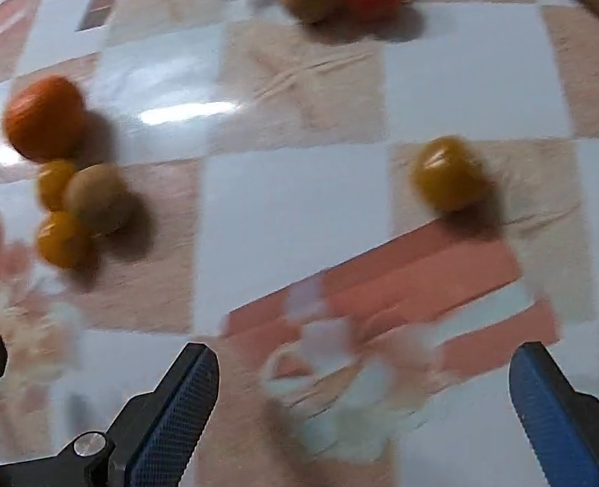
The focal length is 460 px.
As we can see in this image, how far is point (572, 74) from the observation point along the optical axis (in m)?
0.14

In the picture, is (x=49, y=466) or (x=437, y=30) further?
(x=437, y=30)

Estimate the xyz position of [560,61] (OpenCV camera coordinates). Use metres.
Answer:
(0.097, -0.069, 0.144)

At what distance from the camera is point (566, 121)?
0.14m

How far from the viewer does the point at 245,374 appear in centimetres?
14.4

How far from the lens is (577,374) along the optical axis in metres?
0.12

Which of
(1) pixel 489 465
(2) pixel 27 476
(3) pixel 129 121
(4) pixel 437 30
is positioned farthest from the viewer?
(3) pixel 129 121

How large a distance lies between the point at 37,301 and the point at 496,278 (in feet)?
0.57

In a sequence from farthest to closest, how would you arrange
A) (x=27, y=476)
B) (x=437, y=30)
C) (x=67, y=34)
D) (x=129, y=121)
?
(x=67, y=34) > (x=129, y=121) > (x=437, y=30) > (x=27, y=476)

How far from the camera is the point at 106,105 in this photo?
0.607 ft

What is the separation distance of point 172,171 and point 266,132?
38 mm

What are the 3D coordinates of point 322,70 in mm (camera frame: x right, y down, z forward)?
(7, -65, 164)

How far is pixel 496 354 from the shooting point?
12.7 centimetres

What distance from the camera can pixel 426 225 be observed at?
0.465 feet

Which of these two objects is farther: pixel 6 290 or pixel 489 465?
pixel 6 290

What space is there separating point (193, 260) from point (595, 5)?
0.18 metres

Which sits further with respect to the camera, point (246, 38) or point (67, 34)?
point (67, 34)

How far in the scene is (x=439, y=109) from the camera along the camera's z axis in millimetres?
150

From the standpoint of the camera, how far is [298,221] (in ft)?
0.50

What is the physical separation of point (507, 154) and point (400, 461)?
105 mm

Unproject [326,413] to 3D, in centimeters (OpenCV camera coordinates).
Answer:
(0.7, 5.2, 13.5)

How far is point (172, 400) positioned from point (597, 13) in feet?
0.67

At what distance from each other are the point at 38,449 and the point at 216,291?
107 millimetres
